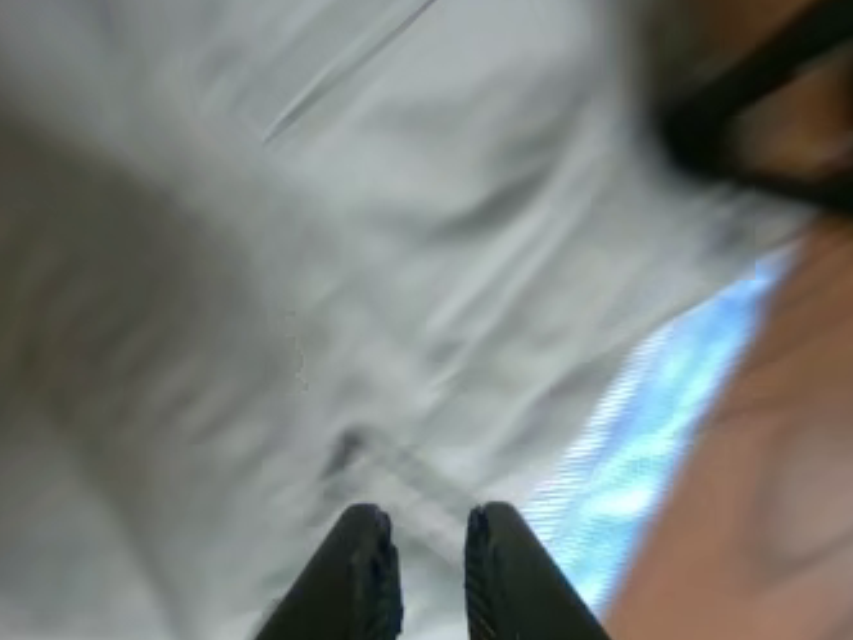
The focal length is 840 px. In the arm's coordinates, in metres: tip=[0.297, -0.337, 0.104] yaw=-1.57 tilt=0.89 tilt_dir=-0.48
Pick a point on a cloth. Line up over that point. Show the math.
Cloth: pixel (145, 206)
Going straight down, the gripper lands at: (181, 527)
Gap right in the image ~ -0.017 m
Gap up in the image ~ 0.073 m
Image right, in the arm's axes = (cos(yaw), sin(yaw)) = (cos(-1.57), sin(-1.57)) = (0.001, -1.000)
Image up, in the arm's axes = (-sin(yaw), cos(yaw)) = (1.000, 0.001)
Move = gap right * image right + gap up * image up = -0.017 * (0.001, -1.000) + 0.073 * (1.000, 0.001) = (0.073, 0.017) m
Target = tip + move = (0.297, -0.337) + (0.073, 0.017) = (0.370, -0.320) m
Length of the move = sqrt(0.073**2 + 0.017**2) = 0.075 m
Lined up before moving (within 0.02 m)? 0.075 >= 0.02, so no
